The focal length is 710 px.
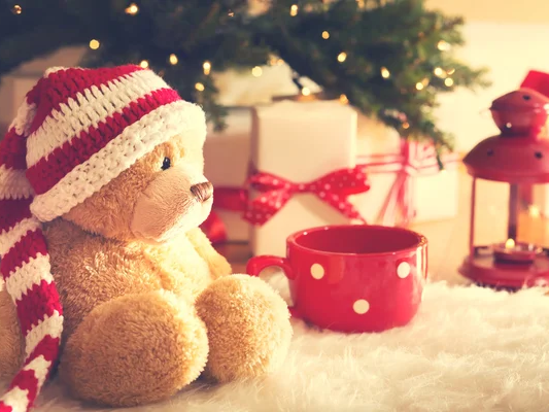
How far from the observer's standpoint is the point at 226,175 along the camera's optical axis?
106cm

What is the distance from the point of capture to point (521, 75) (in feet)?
5.26

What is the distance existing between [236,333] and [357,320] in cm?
17

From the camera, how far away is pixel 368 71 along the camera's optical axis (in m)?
1.00

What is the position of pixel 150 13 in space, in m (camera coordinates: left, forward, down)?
(0.16, 0.95, -0.26)

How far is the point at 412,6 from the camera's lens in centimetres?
101

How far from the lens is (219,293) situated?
23.0 inches

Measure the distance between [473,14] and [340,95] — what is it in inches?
25.5

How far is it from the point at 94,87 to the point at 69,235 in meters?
0.13

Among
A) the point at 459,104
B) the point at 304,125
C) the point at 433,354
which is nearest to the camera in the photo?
the point at 433,354

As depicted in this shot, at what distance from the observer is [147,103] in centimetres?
58

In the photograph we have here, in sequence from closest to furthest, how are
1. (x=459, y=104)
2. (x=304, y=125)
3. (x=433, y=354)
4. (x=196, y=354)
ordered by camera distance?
(x=196, y=354) < (x=433, y=354) < (x=304, y=125) < (x=459, y=104)

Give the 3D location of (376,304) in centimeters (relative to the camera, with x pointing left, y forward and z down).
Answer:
(-10, 69, 10)

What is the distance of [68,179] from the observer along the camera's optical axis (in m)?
0.56

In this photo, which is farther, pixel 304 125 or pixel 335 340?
pixel 304 125

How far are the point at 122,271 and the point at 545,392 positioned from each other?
0.35m

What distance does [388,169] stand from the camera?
3.63 feet

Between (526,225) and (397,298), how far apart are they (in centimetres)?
57

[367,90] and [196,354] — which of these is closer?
[196,354]

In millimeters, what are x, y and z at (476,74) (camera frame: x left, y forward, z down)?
(-310, 1090, -202)

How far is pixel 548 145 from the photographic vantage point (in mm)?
825

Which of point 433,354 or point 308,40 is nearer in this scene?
point 433,354

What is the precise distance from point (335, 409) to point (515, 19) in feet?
4.17
